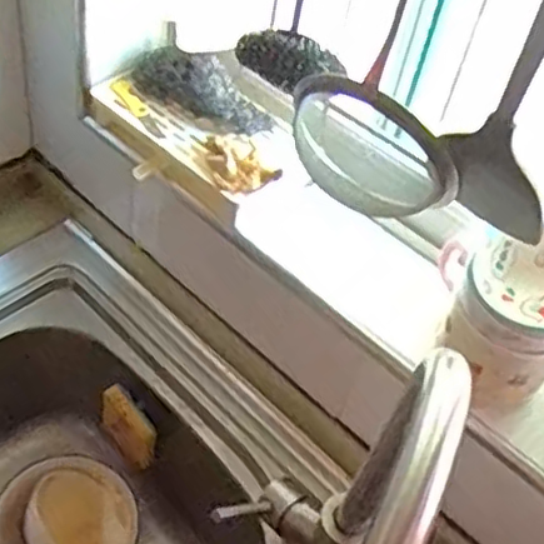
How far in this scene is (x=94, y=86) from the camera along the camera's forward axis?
2.536 feet

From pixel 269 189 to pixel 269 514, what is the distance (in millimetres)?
291

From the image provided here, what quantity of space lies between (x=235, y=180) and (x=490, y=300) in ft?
0.788

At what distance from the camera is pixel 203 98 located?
2.366 feet

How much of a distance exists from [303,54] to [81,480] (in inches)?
21.24

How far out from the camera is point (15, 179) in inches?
35.04

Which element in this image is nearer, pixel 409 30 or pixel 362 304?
pixel 409 30

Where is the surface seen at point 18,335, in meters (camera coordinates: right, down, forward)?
(-0.273, 0.068, 0.821)

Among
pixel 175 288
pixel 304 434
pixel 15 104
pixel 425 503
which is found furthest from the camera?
pixel 15 104

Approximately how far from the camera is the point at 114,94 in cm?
76.8

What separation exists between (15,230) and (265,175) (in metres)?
0.352

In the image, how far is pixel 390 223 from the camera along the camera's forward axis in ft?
2.221

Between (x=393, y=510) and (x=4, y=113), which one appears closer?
(x=393, y=510)

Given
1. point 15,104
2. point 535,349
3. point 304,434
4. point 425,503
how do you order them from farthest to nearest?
point 15,104, point 304,434, point 535,349, point 425,503

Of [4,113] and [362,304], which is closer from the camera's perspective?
[362,304]

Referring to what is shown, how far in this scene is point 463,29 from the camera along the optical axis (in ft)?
2.185

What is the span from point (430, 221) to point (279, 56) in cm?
20.0

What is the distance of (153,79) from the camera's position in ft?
2.472

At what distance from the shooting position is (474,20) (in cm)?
66.2

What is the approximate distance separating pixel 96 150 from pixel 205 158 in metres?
0.389

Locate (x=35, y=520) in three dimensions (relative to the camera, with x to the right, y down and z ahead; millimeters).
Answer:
(-241, 253, 787)

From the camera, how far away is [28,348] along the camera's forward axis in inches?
32.40

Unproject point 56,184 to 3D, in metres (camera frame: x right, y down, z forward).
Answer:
(-0.260, -0.106, 0.922)
